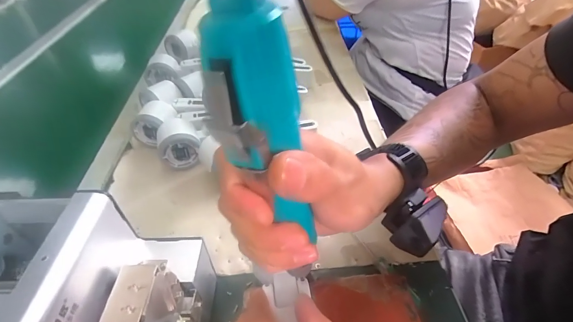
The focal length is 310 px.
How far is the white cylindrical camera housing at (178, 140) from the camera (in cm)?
44.0
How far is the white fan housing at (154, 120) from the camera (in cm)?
47.2
